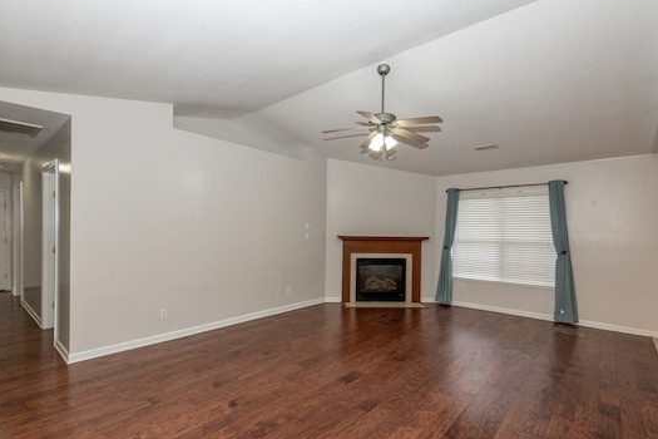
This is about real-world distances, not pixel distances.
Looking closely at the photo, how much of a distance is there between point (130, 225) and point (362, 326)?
321 cm

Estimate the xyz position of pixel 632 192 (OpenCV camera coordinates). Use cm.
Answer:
(427, -37, 494)

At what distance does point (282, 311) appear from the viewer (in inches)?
209

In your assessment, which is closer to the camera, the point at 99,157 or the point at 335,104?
the point at 99,157

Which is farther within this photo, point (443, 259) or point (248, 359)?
point (443, 259)

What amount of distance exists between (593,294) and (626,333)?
0.61 meters

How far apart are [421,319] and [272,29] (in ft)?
14.8

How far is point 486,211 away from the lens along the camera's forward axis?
245 inches

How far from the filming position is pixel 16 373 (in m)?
2.98

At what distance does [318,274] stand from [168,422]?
3.90m

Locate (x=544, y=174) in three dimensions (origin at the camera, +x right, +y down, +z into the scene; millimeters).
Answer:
(3477, -712, 5618)

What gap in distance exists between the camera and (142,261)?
3.70 m

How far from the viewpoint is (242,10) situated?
2.06 m

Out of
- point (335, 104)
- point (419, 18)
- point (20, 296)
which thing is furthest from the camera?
point (20, 296)

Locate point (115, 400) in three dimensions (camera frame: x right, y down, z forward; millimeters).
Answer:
(-1679, 1427, 2577)

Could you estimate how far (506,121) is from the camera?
402 cm

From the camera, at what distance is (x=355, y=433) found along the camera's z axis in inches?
89.3

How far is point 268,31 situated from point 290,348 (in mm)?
3129

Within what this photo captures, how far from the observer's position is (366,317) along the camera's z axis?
206 inches

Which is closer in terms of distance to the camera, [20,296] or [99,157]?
[99,157]

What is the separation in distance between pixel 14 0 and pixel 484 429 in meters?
3.83

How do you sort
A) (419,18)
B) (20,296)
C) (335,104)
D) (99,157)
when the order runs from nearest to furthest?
1. (419,18)
2. (99,157)
3. (335,104)
4. (20,296)

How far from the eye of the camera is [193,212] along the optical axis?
4.15 m
